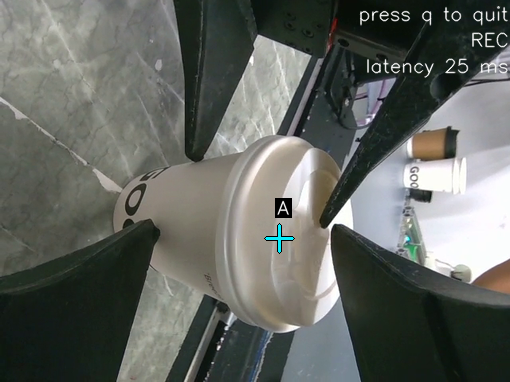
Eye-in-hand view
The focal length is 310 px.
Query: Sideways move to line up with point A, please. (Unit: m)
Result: 0.015 m right.
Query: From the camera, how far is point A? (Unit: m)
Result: 0.114 m.
